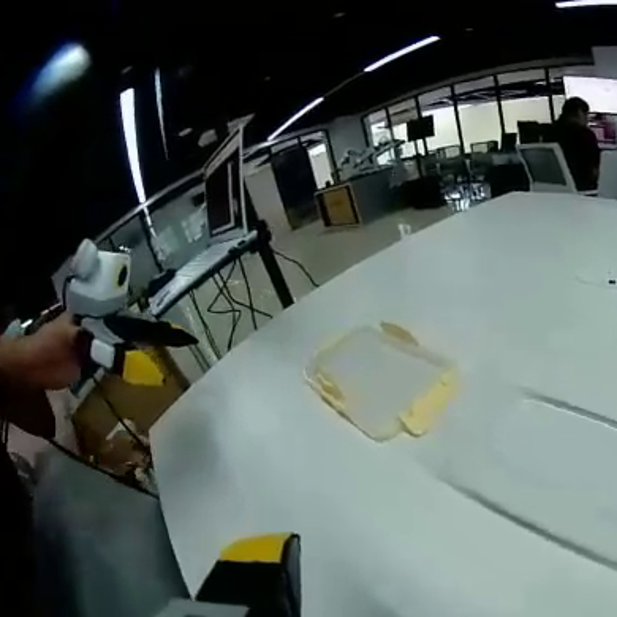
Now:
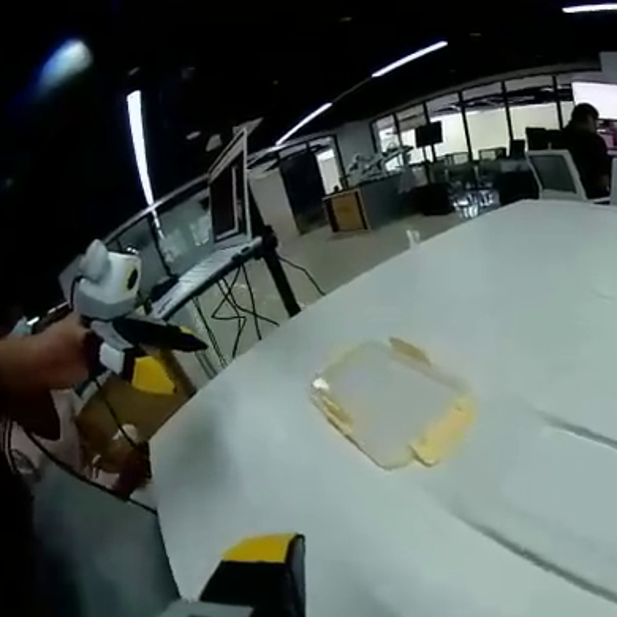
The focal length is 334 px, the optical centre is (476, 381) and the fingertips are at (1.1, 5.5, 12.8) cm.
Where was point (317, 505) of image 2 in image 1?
[312, 477]
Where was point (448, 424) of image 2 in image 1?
[434, 398]
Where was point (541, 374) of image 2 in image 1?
[523, 353]
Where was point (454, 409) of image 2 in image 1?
[439, 384]
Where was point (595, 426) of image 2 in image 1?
[574, 399]
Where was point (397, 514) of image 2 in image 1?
[387, 481]
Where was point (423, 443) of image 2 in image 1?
[410, 415]
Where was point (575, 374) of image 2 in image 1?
[555, 353]
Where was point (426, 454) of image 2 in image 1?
[414, 426]
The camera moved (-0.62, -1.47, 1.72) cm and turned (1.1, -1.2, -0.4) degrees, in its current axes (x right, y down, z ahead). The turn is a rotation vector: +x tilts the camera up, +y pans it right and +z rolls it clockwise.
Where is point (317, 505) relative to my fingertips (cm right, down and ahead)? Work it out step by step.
Same point in image 1: (312, 477)
Lens distortion: too large to triangulate
Depth ≈ 23.4 cm
Right of the camera ≈ -12.8 cm
Down from the camera ≈ 10.0 cm
Offset = (right, down, depth) - fingertips = (-12.8, 10.0, 23.4) - (1.1, 5.5, 12.8) = (-13.9, 4.5, 10.6) cm
If I closed now, would that point be between the fingertips? no
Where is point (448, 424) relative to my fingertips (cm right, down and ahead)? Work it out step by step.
Same point in image 1: (434, 398)
Lens distortion: small
Without the rotation = (434, 398) rotated by (-1.1, 1.2, 0.4) degrees = (441, 404)
Shift in y = 404 - 424 = -20 px
Pixels from centre = 404 - 381 = 23 px
Depth = (focal length × move down - pixels from centre × move ahead) / shift = (334 × (-1.47) - 23 × 1.72) / (-20) = (-490.98 - 39.56) / (-20) = -530.54 / (-20) = 26.5 cm
Right of the camera = (x - centre x) × depth / focal length = (448 - 476) × 26.5 / 334 = -2.2 cm
Down from the camera = (y - centre y) × depth / focal length = (424 - 381) × 26.5 / 334 = 3.4 cm
Offset = (right, down, depth) - fingertips = (-2.2, 3.4, 26.5) - (1.1, 5.5, 12.8) = (-3.3, -2.1, 13.7) cm
If I closed now, would that point be between the fingertips? no
